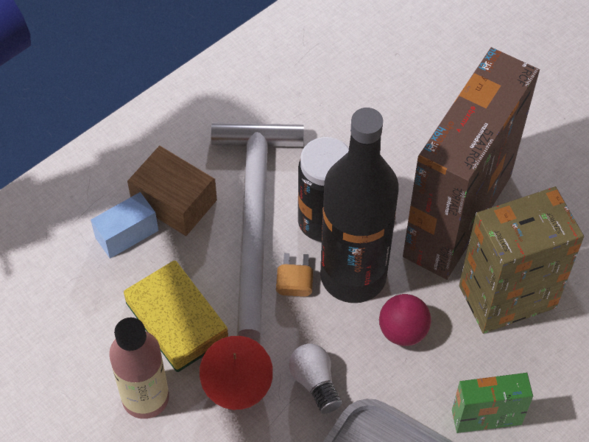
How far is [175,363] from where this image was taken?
1.40 metres

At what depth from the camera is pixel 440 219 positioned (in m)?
1.39

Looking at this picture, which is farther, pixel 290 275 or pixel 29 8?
pixel 29 8

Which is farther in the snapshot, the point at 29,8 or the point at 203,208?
the point at 29,8

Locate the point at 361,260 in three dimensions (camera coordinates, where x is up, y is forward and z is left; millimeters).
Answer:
(-42, 1382, -71)

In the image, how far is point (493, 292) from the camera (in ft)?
4.48

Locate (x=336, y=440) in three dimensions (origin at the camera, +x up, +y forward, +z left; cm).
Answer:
(-23.2, 137.9, -4.5)

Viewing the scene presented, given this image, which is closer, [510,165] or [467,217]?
[467,217]

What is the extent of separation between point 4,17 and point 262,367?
44.4 centimetres

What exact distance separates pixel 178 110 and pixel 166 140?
47 mm

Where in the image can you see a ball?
[405, 320]

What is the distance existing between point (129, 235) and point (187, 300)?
10.9 centimetres

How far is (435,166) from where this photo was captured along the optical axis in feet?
4.31

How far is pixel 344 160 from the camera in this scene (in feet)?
4.22

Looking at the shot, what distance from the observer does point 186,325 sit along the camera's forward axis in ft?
4.66

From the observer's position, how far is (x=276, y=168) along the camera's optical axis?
61.35 inches

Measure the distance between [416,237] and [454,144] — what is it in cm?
15.7

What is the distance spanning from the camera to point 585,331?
144.9 cm
